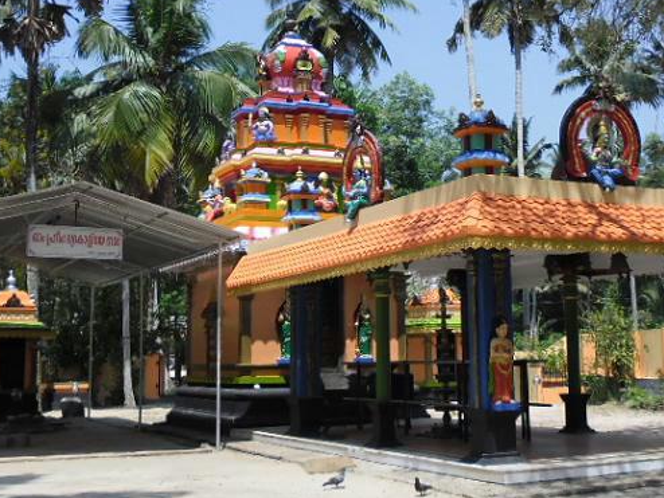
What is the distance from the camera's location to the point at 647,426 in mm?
17613

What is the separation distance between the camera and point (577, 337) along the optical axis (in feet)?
51.2

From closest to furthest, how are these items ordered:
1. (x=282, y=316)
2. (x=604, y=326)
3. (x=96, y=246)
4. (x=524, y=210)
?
(x=524, y=210)
(x=96, y=246)
(x=282, y=316)
(x=604, y=326)

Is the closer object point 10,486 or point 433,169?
point 10,486

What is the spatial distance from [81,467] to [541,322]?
3754 cm

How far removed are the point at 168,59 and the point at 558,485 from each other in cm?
2178

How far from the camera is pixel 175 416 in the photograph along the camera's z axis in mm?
20193

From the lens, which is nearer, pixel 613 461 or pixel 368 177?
pixel 613 461

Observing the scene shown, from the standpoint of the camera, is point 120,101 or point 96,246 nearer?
point 96,246

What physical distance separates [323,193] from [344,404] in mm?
4340

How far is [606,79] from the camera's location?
11.9m

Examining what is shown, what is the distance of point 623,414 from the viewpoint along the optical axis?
21.4 meters

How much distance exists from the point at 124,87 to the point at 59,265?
344 inches

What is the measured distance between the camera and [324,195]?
19.9 m

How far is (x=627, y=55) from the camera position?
10.4 m

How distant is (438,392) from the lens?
58.7 feet

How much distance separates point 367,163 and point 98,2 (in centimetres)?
1179

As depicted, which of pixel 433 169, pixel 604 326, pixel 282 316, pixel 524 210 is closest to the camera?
pixel 524 210

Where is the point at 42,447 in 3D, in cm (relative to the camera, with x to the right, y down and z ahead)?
(-488, 335, 1687)

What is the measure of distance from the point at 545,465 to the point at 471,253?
2505 mm

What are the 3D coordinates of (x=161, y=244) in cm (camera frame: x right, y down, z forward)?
(-285, -8, 1652)

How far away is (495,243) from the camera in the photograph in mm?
10405

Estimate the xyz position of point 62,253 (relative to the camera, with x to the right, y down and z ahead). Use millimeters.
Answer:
(-3992, 48, 14642)
